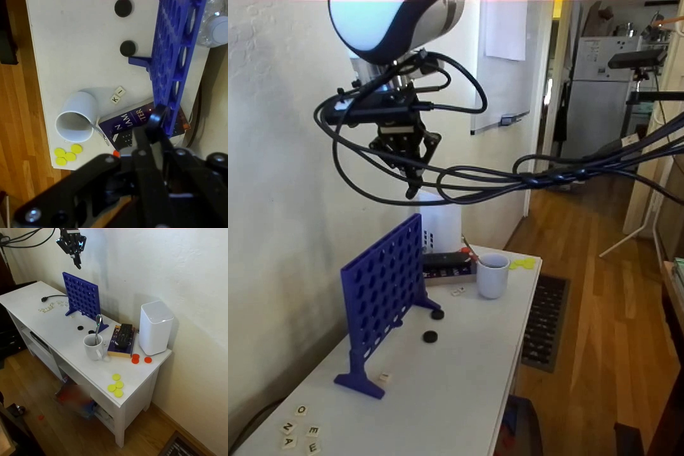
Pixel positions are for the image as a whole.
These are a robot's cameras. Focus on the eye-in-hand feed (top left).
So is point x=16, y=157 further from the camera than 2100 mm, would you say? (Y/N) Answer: N
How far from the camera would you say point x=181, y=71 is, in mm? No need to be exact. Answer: 232 mm
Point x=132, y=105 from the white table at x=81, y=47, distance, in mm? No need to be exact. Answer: 173 mm
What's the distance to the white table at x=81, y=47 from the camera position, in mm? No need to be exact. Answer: 474 mm
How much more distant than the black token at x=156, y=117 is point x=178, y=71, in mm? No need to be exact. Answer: 74 mm
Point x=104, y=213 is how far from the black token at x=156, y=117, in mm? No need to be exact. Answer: 76 mm
